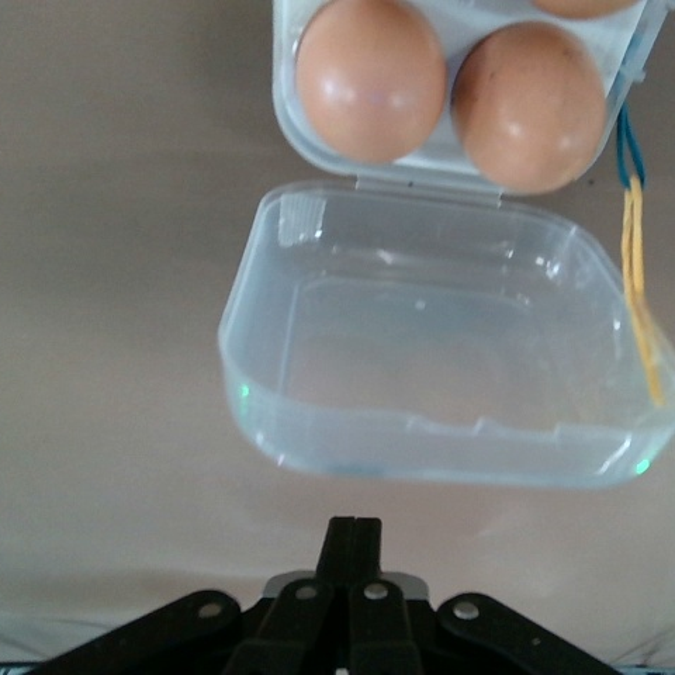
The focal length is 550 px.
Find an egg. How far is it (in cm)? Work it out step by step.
Location: (370, 55)
Endpoints: (296, 81), (446, 81)
Apparent span = 446 - 296 = 150 px
Physical span ≈ 4.0 cm
Depth = focal length * physical span / apparent span = 550 * 4.0 / 150 = 14.7 cm
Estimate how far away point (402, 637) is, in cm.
9.5
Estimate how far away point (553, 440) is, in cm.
10.7
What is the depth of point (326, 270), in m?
0.178
